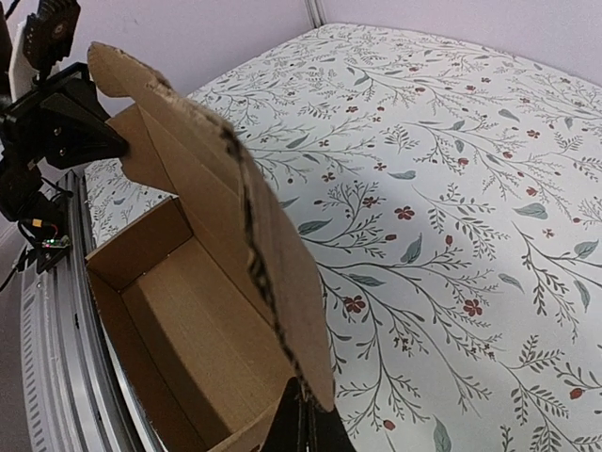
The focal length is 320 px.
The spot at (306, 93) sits 18.7 inches from the camera.
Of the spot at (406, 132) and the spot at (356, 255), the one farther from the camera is the spot at (406, 132).
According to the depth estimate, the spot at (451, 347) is 7.5 inches from the camera.
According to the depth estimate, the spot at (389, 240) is 10.3 inches from the camera.
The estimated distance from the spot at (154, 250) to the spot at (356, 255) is 6.9 inches.
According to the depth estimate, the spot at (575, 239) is 8.0 inches from the camera.
